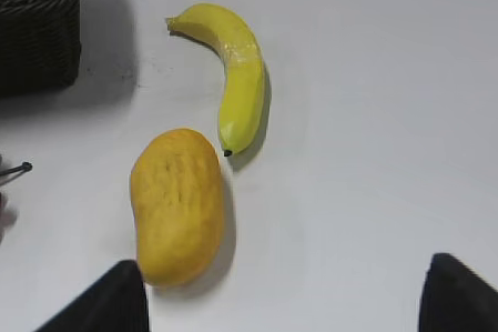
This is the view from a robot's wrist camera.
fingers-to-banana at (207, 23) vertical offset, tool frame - Up: 0.7 cm
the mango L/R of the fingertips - Left
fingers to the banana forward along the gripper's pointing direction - 40.2 cm
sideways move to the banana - Left: 6.3 cm
